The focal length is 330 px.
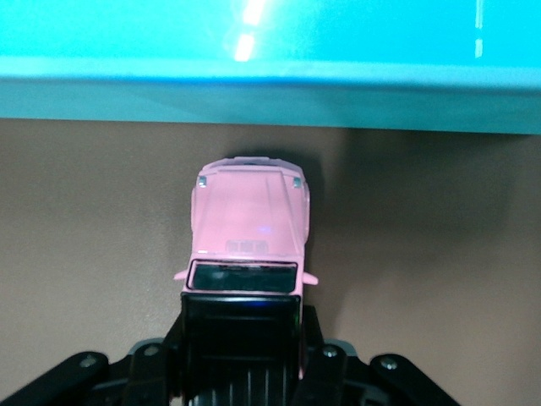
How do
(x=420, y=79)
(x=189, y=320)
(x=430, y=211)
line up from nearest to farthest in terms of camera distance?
(x=420, y=79)
(x=189, y=320)
(x=430, y=211)

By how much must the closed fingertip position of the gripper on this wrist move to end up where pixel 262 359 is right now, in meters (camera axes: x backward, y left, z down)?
(0.038, -0.007, 0.000)

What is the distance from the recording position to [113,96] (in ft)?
0.344

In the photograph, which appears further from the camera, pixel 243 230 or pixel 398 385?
pixel 243 230

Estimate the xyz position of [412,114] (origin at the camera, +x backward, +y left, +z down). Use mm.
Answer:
(-116, -50, -32)

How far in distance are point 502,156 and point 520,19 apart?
63 mm

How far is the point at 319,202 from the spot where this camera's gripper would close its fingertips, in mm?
70

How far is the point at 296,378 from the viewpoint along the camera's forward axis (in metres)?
0.126

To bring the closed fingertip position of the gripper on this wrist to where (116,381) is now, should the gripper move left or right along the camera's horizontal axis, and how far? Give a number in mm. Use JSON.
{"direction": "left", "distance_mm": 41}

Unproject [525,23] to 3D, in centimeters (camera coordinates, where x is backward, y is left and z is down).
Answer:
(-15.2, -11.8, -8.5)

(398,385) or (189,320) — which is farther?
(189,320)

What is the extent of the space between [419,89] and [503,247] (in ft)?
0.408

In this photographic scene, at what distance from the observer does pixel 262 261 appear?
0.134 m

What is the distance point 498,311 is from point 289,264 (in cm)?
11.6

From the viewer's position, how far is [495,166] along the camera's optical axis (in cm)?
16.1

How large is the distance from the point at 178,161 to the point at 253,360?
0.103 meters

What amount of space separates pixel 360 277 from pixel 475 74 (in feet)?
0.371

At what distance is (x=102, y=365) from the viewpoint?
107mm

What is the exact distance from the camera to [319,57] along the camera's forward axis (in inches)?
6.32

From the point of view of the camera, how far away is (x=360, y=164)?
16.4 centimetres

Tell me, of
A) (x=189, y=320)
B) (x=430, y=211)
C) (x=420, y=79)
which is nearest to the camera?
(x=420, y=79)

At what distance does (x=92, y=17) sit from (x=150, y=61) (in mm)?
125

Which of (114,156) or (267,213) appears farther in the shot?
(114,156)

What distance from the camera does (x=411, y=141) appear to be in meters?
0.163

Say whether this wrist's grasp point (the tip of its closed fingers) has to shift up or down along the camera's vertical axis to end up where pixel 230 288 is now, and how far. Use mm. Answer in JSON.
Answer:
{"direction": "up", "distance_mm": 27}

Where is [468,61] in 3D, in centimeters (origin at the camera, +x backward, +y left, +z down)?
(-15.5, -9.4, -6.8)

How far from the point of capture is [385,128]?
160 millimetres
